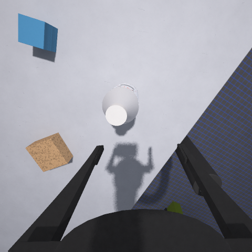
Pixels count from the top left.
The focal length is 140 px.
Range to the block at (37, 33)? Approximately 0.294 meters.
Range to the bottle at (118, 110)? Approximately 0.200 meters.
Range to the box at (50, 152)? Approximately 0.400 meters.
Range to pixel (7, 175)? Approximately 0.489 meters.
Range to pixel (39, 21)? Approximately 0.286 meters.
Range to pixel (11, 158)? Approximately 0.465 meters.
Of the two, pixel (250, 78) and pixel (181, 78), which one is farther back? Pixel (250, 78).
